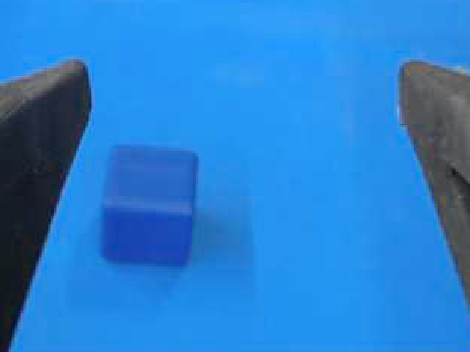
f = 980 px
* **required jaw opening for the blue block (mm):** 39
* **the blue block depth value (mm):** 428
